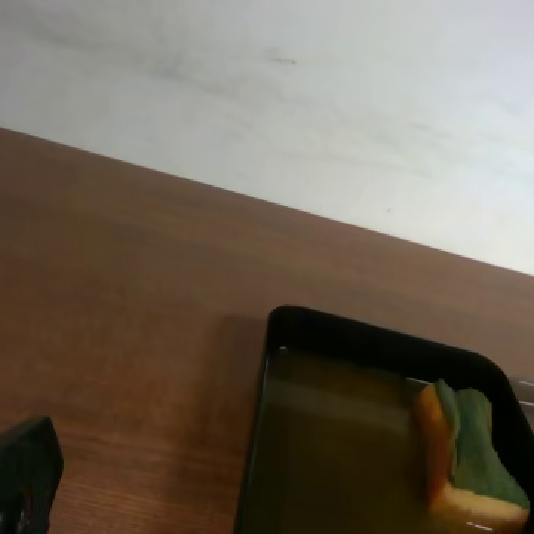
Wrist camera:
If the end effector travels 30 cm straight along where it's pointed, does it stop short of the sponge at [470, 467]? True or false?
false
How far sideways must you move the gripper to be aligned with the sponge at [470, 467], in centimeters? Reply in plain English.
To be in line with the sponge at [470, 467], the fingertips should slide 10.5 cm right.
